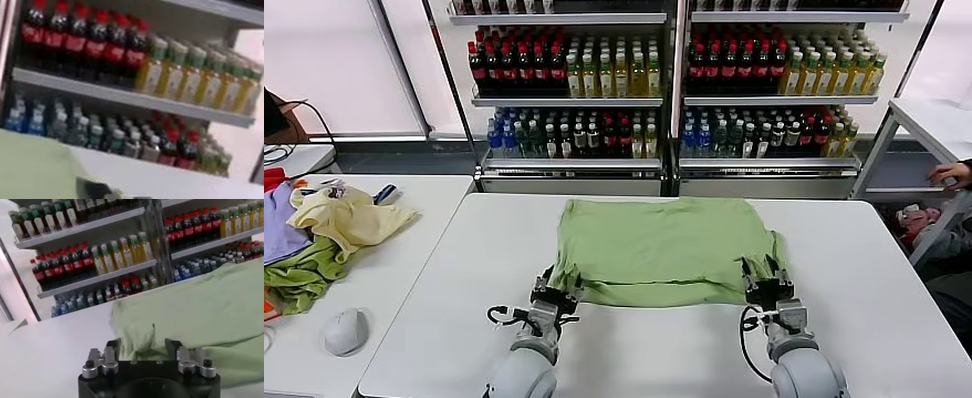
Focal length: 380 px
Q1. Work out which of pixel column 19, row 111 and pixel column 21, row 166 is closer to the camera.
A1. pixel column 21, row 166

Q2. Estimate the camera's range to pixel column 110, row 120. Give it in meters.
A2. 1.48

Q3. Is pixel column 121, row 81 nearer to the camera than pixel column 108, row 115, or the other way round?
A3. pixel column 121, row 81

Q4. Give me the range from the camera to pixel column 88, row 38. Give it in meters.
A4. 1.30

